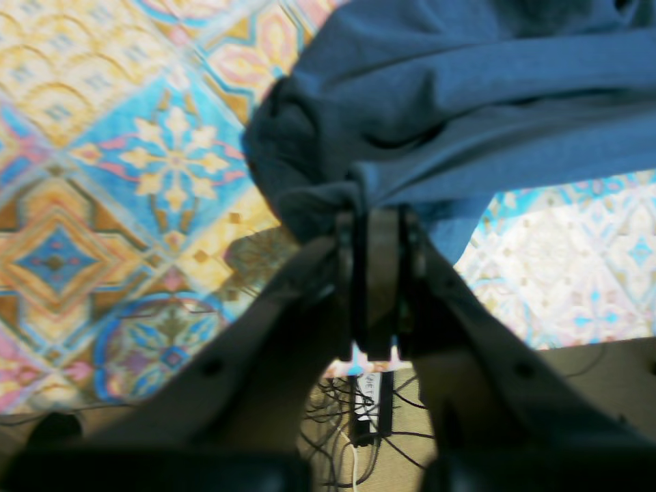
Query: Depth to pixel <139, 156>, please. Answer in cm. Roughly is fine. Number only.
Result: 25
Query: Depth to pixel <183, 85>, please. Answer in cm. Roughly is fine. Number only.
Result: 25
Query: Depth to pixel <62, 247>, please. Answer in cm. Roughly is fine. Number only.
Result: 24
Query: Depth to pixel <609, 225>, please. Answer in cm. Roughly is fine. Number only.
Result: 33
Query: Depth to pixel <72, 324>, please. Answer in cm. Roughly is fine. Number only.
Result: 24
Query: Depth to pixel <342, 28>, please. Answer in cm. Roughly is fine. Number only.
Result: 25
